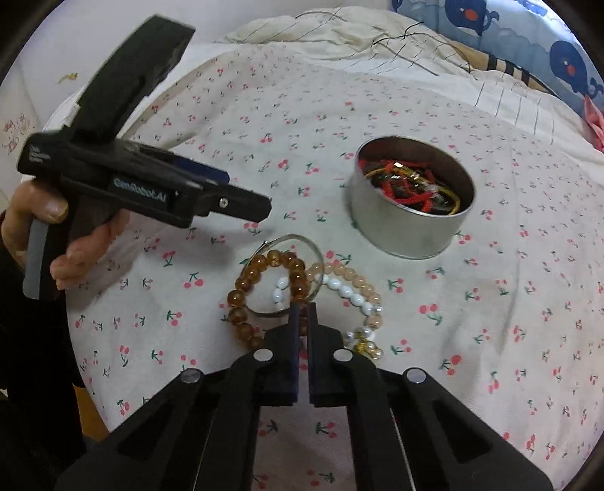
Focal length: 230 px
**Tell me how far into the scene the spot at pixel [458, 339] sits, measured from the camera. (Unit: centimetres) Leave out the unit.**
12.0

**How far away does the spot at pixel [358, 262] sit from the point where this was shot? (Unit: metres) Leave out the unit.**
0.164

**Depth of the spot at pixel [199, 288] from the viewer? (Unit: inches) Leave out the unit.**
6.0

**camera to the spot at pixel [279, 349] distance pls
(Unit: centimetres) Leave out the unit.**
8.1

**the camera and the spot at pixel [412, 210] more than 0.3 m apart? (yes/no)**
No

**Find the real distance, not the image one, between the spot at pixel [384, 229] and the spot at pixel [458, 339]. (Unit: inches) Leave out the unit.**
3.6

